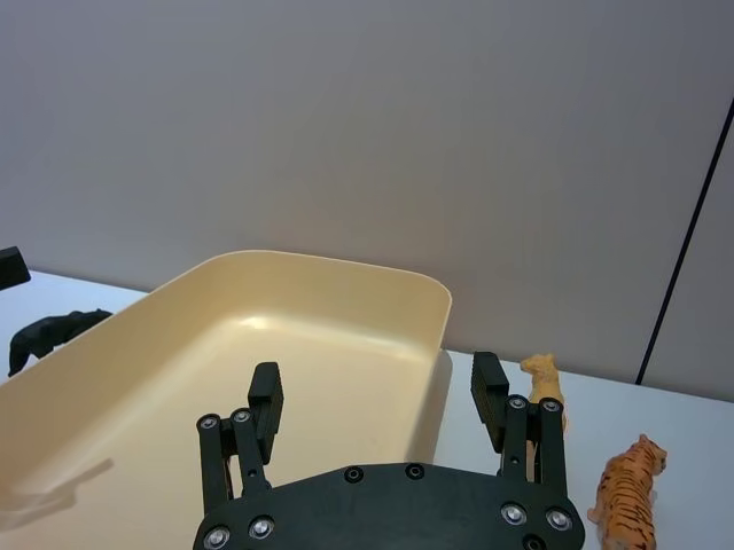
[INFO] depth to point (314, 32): 0.385 metres.
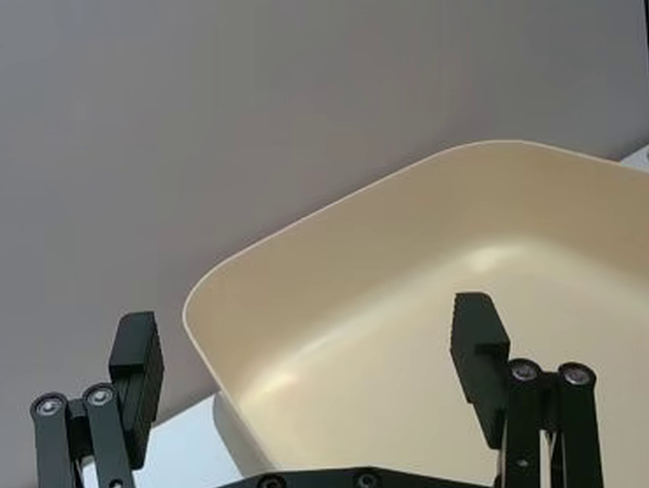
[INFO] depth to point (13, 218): 0.329 metres.
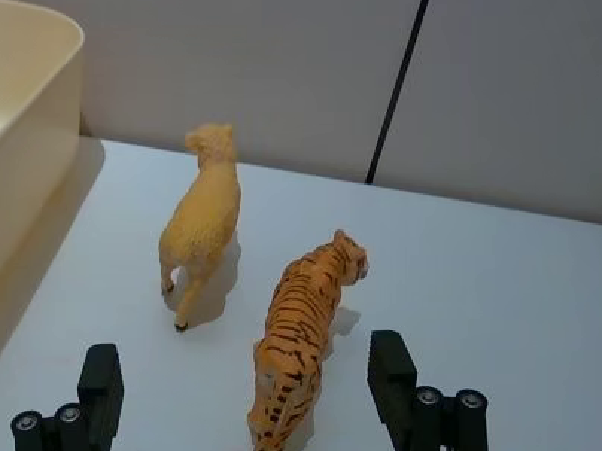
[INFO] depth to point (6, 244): 0.261 metres.
